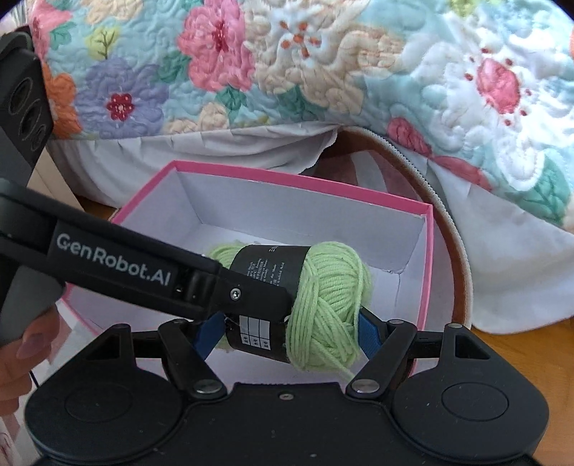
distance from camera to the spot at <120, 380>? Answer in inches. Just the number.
2.0
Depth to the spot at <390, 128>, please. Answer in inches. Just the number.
7.9
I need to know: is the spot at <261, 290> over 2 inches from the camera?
yes
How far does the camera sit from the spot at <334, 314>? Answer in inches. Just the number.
4.6
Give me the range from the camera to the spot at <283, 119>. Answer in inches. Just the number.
11.0
